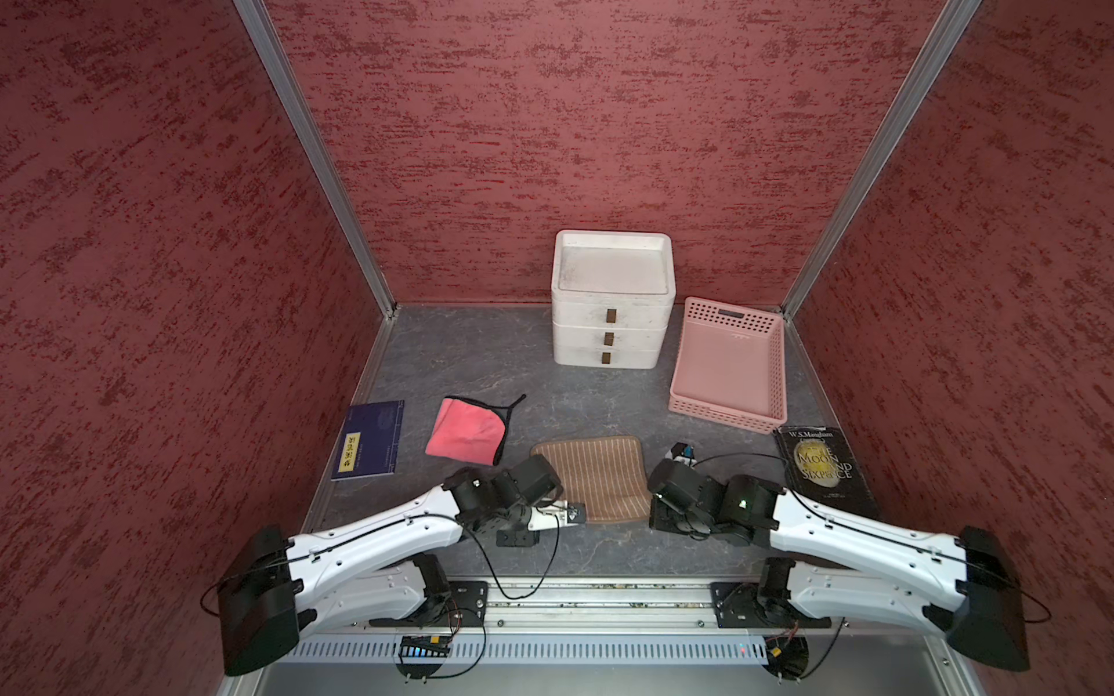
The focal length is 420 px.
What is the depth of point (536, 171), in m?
0.944
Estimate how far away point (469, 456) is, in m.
0.917
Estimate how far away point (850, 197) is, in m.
0.969
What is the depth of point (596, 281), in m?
0.941
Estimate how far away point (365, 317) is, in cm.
116.7
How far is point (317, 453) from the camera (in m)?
0.931
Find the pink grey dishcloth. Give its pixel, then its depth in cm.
(465, 430), 95.7 cm
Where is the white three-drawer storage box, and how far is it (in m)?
(613, 292), 0.915 m
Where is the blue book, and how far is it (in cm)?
(369, 445), 94.3 cm
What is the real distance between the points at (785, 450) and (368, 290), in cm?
114.2
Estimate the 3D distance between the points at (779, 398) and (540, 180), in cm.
74.3
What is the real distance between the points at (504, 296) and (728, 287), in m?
0.654
